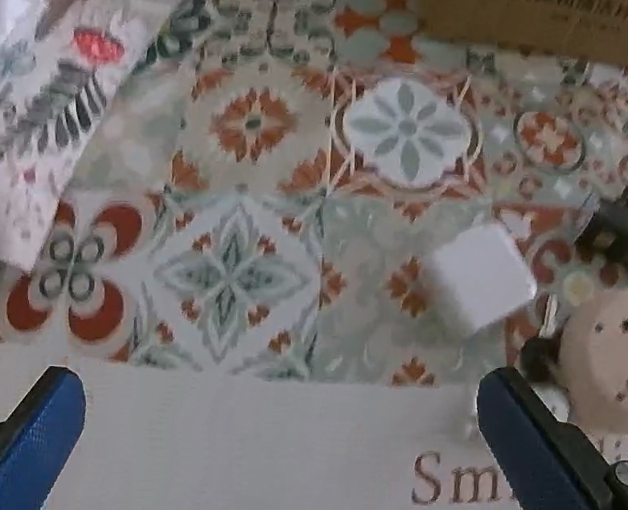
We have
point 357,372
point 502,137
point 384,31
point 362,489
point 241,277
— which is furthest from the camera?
point 384,31

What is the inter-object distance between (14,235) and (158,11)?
18.8cm

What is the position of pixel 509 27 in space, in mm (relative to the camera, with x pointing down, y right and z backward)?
(-152, 135, -293)

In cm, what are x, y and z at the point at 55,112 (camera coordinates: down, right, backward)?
(-8.1, -14.7, -24.7)

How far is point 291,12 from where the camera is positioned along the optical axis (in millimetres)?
337

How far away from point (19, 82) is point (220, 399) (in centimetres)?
20.9

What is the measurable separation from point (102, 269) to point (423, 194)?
18.1 centimetres

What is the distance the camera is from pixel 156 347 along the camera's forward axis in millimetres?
235

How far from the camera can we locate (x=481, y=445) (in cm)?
21.0

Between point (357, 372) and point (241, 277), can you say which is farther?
point (241, 277)

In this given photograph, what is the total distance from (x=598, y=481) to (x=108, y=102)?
0.303 metres

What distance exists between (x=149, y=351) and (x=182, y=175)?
10.5cm

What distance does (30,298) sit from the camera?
0.248m

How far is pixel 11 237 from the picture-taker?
0.220m

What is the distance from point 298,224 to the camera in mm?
261

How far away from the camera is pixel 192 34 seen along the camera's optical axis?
0.331m

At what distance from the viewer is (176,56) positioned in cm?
32.2

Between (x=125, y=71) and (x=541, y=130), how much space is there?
0.270m

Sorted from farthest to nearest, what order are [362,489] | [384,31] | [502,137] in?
[384,31] → [502,137] → [362,489]

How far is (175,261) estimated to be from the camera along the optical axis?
0.254 meters

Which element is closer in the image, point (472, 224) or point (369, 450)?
point (369, 450)

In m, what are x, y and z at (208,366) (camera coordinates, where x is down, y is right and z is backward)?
(0.054, -0.050, -0.231)

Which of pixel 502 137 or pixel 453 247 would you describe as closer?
pixel 453 247
